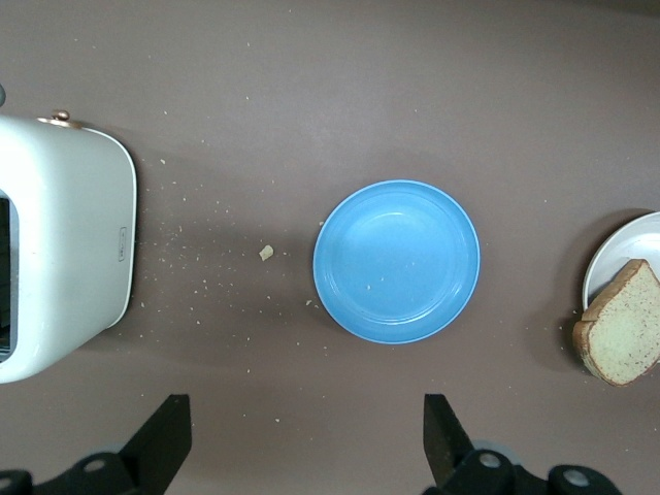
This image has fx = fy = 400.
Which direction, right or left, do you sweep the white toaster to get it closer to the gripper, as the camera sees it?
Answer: right
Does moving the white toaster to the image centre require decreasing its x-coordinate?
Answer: no
